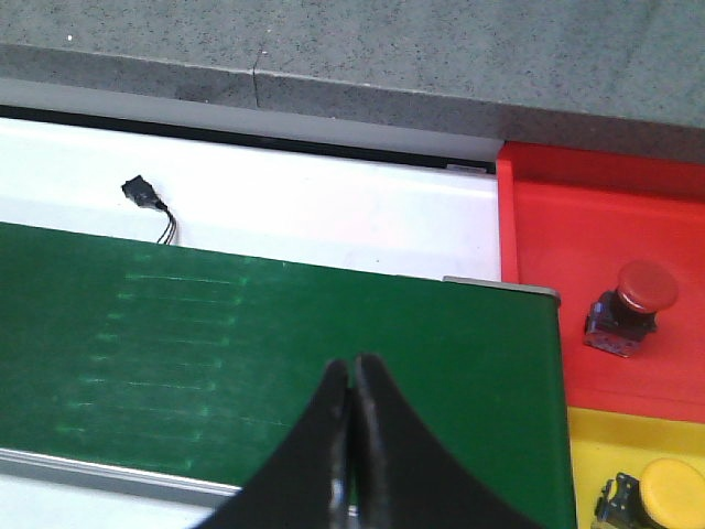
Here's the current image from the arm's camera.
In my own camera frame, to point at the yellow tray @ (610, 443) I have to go down.
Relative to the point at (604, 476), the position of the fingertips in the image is higher.
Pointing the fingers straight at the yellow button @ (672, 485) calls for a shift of 0.167 metres to the right and 0.143 metres down.
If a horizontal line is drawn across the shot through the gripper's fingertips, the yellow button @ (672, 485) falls below it.
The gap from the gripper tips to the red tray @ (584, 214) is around 0.428 metres.
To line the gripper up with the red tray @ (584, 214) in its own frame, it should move 0.210 metres to the right and 0.068 metres down.
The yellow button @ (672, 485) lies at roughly 0.285 metres from the camera.
